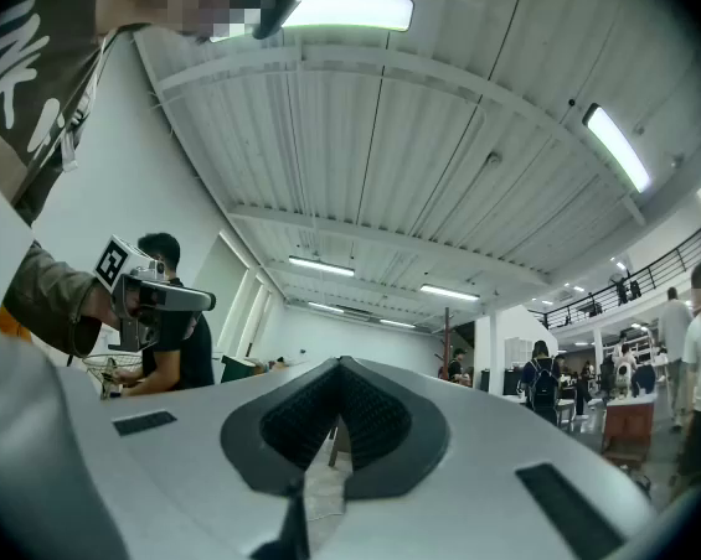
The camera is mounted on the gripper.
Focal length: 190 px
depth margin point (272, 228) over point (464, 258) (metres): 0.5
depth margin point (485, 311) over point (190, 263) (metres): 1.9
depth margin point (257, 336) over point (428, 205) (metres): 3.1
